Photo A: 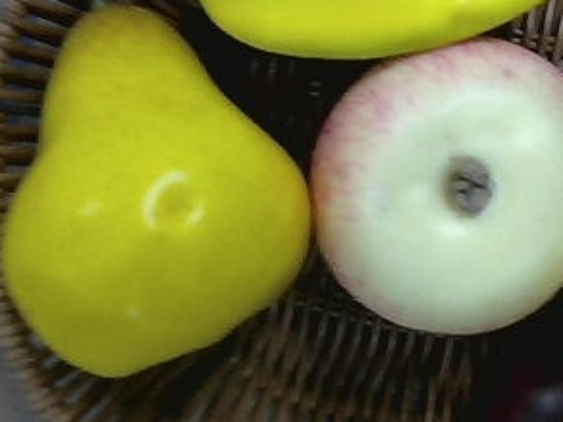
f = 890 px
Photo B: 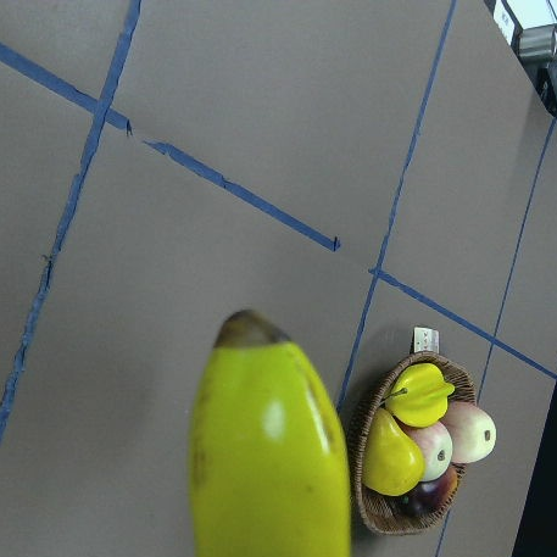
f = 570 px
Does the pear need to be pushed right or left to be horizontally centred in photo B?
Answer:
left
